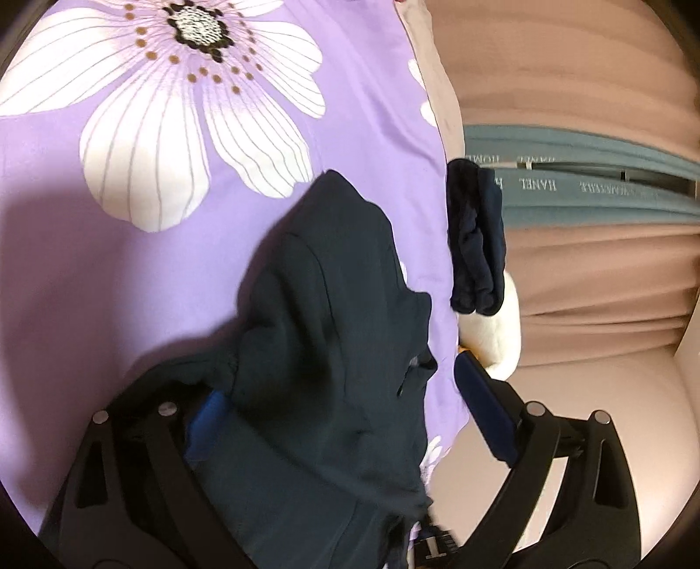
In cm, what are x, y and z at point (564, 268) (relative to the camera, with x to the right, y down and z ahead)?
(105.3, -4.8, 101.8)

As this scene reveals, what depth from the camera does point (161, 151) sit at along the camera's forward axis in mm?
82

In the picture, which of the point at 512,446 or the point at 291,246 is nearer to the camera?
the point at 512,446

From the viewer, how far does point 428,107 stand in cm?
35.2

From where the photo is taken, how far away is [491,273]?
1.595 ft

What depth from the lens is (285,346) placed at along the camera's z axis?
5.40 inches

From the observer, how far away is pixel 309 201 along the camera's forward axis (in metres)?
0.176

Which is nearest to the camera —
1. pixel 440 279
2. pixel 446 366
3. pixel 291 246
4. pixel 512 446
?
pixel 512 446

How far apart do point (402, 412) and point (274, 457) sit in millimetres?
267

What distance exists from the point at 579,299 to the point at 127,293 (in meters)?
1.624

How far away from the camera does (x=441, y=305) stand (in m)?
0.520

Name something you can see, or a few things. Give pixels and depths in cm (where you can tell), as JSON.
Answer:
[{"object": "bedspread", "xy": [110, 272]}, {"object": "jacket", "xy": [324, 350], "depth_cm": 14.9}, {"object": "folded dark navy garment", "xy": [477, 245], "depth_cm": 45.9}]

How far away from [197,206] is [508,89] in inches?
47.23

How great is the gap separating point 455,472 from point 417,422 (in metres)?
0.986

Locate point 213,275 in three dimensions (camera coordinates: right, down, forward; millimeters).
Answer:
(-62, -2, 111)

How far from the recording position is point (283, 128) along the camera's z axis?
0.157 meters

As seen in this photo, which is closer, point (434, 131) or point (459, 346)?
point (434, 131)

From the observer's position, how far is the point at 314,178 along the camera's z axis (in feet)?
0.635
